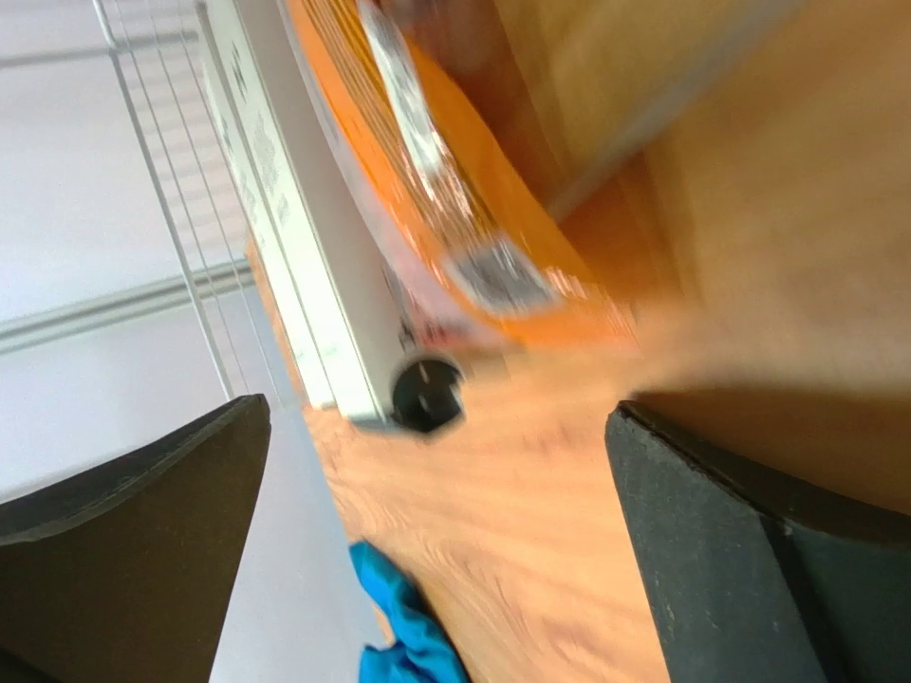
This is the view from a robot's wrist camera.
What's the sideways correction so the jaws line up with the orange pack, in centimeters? 1.0 centimetres to the right
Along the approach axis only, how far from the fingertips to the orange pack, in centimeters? approx. 0.5 centimetres
